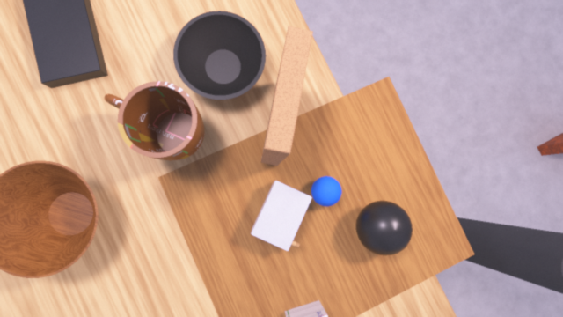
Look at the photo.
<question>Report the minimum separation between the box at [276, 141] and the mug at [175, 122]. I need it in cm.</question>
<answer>7 centimeters</answer>
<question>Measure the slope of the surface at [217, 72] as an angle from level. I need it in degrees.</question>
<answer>0°</answer>
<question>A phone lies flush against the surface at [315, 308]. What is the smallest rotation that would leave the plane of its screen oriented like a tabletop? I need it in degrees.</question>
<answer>90°</answer>
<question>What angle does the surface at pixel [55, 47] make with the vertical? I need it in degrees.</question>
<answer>90°</answer>
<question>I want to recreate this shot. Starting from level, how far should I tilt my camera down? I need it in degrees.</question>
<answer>83°</answer>
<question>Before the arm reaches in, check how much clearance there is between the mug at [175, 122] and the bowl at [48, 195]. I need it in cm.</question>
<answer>7 centimeters</answer>
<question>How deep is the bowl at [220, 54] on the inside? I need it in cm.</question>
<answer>4 centimeters</answer>
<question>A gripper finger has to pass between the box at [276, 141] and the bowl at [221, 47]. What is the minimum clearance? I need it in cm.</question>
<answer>2 centimeters</answer>
